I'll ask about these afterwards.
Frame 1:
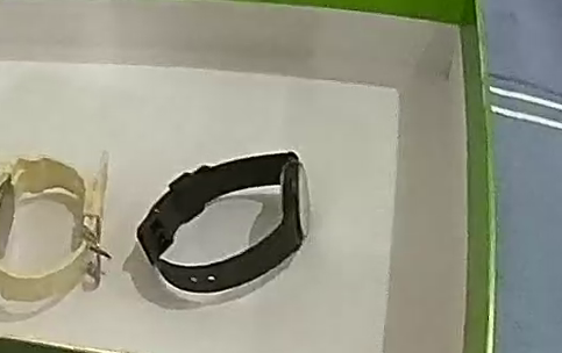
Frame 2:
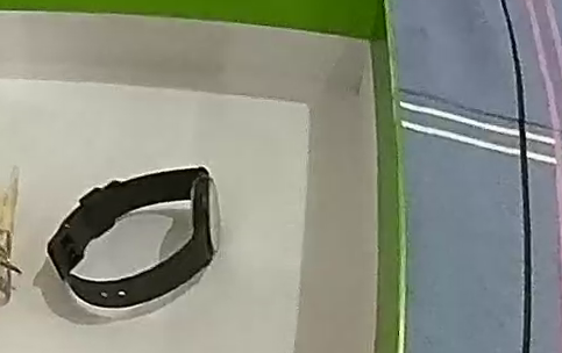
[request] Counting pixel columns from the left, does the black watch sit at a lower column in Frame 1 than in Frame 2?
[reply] no
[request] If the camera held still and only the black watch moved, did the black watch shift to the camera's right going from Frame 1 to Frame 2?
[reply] no
